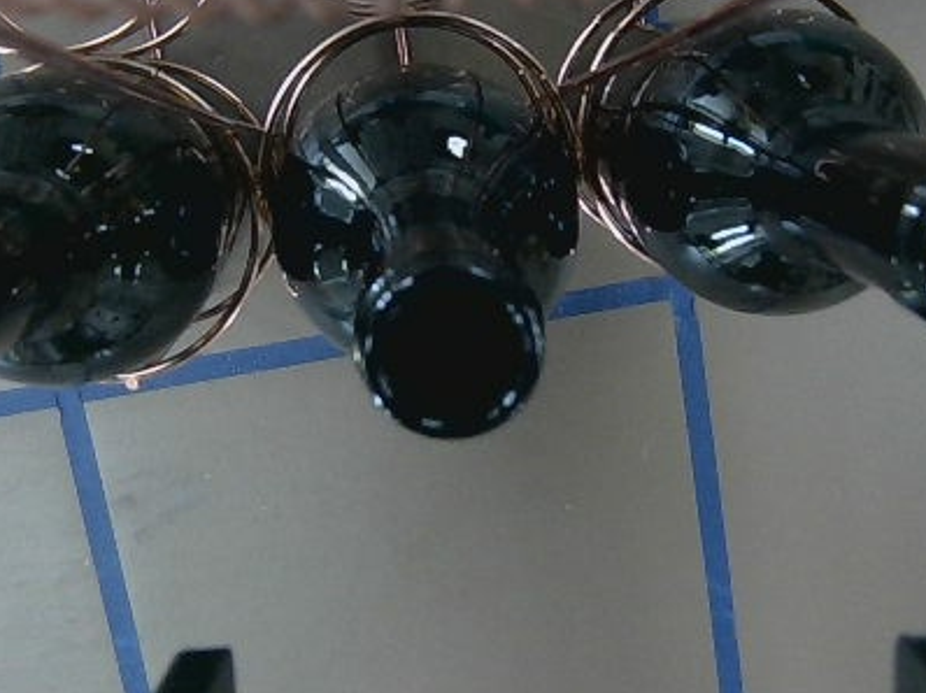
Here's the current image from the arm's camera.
### how far is the bottle at (45, 249) off the gripper centerline, left or right?
3.5 inches to the left

### Up or down, going by the wrist camera, to point the end effector at the bottle at (45, 249)?
Up

### Tool tip moves 2 inches along its heading. Still short of the bottle at (45, 249) afterwards? (Y/N)
N

